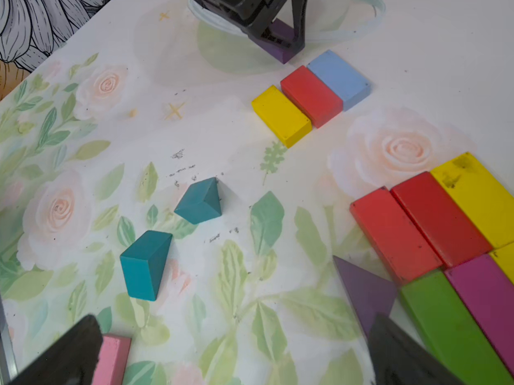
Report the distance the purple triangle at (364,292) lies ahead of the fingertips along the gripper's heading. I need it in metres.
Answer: About 0.062 m.
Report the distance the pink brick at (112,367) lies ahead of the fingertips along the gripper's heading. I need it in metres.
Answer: About 0.068 m.
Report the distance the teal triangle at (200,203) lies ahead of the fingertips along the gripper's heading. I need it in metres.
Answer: About 0.139 m.
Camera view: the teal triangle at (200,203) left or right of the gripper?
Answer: Left.
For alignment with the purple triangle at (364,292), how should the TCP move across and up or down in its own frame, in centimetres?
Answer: Right by 8.2 cm, then down by 5.6 cm.
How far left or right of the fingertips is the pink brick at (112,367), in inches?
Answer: Left by 3.8 in.
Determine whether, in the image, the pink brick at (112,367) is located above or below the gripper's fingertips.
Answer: Below.
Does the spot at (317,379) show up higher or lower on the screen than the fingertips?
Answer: Lower.
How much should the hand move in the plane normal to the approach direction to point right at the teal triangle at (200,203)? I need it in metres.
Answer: Left by 0.030 m, then down by 0.046 m.
